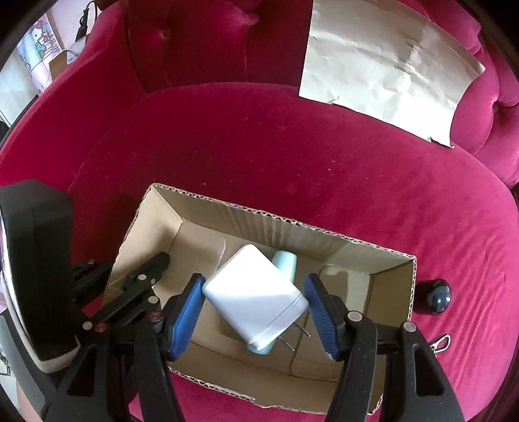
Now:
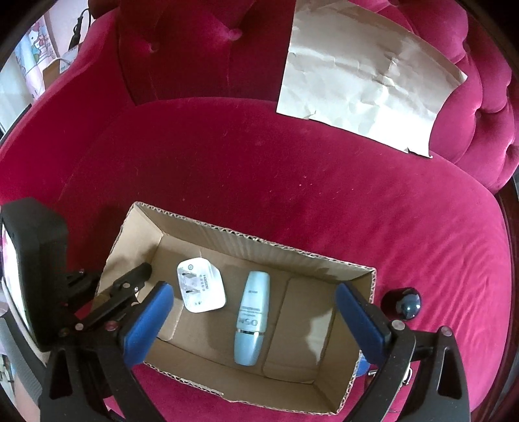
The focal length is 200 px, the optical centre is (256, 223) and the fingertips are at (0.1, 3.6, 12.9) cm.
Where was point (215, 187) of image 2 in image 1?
[236, 174]
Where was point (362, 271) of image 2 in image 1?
[403, 259]
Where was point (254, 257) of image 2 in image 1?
[286, 244]
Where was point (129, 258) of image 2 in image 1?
[145, 247]
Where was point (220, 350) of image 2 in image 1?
[242, 346]
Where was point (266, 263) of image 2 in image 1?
[299, 251]
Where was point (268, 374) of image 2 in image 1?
[296, 372]
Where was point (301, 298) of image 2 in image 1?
[334, 289]
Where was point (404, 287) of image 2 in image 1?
[433, 279]
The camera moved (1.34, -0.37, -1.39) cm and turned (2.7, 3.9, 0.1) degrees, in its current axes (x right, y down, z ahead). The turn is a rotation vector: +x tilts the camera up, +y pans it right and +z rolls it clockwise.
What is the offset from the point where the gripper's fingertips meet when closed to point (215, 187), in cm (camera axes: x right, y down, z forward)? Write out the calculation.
Match in image 1: (236, 174)
Lens distortion: small
With the camera's turn undone = (236, 174) rotated by (-2.7, -3.9, -0.1) degrees = (222, 184)
Parallax in x = 222 - 215 = 7 px, too small to triangulate
Depth by eye ≈ 23.8 cm
Right of the camera = (x - centre x) · depth / focal length = (215 - 256) · 23.8 / 200 = -4.9 cm
Down from the camera = (y - centre y) · depth / focal length = (187 - 223) · 23.8 / 200 = -4.3 cm
Offset = (right, down, depth) - fingertips = (-4.9, -4.3, 23.8) - (0.1, 3.6, 12.9) = (-5.0, -7.9, 10.9) cm
Between the fingers? no
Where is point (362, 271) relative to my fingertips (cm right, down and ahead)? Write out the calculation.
Match in image 1: (403, 259)
Lens distortion: too large to triangulate
Depth by eye ≈ 14.0 cm
Right of the camera ≈ 8.5 cm
Down from the camera ≈ 3.9 cm
Offset = (right, down, depth) - fingertips = (8.5, 3.9, 14.0) - (0.1, 3.6, 12.9) = (8.4, 0.3, 1.1) cm
Between the fingers? no
